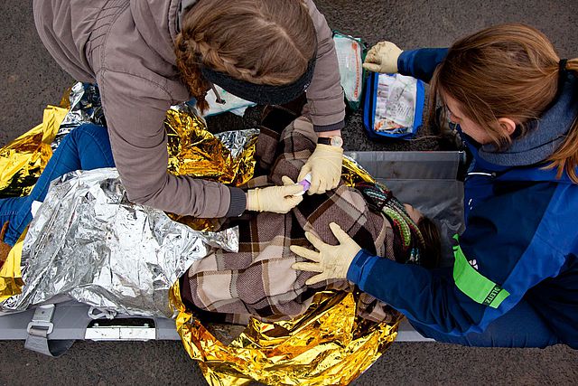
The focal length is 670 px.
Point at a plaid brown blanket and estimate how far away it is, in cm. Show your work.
Pixel: (274, 238)
Edges: (223, 312), (340, 185)
Size in pixels = √((340 − 223)² + (312 − 185)²) = 173 px
Real size ≈ 49.4 cm
Depth = focal length × real size ÷ size in pixels = 670 × 49.4 ÷ 173 = 191.3 cm
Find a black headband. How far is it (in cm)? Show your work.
Pixel: (261, 89)
Edges: (202, 75), (306, 89)
Size in pixels = √((306 − 202)² + (89 − 75)²) = 105 px
Real size ≈ 23.6 cm
Depth = focal length × real size ÷ size in pixels = 670 × 23.6 ÷ 105 = 150.6 cm
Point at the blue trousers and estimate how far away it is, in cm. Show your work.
Pixel: (503, 332)
Edges: (418, 332), (548, 328)
Size in pixels = √((548 − 418)² + (332 − 328)²) = 130 px
Real size ≈ 38.6 cm
Depth = focal length × real size ÷ size in pixels = 670 × 38.6 ÷ 130 = 198.9 cm
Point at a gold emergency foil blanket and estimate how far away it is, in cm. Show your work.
Pixel: (207, 155)
Edges: (181, 105), (221, 221)
Size in pixels = √((221 − 181)² + (221 − 105)²) = 123 px
Real size ≈ 40.8 cm
Depth = focal length × real size ÷ size in pixels = 670 × 40.8 ÷ 123 = 222.2 cm
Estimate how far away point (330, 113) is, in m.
1.948
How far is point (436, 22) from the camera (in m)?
2.619
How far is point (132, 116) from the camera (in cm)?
159.0
